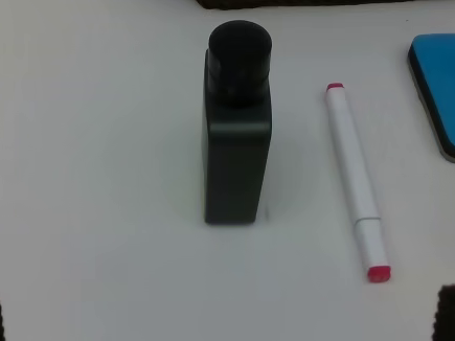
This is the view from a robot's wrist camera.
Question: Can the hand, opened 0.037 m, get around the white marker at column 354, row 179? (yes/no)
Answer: Yes

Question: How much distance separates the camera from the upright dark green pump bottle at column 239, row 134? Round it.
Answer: It's 33 cm away.

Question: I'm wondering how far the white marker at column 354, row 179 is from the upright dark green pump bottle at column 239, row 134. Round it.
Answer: About 12 cm.

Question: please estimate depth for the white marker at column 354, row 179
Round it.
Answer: Depth: 42 cm.

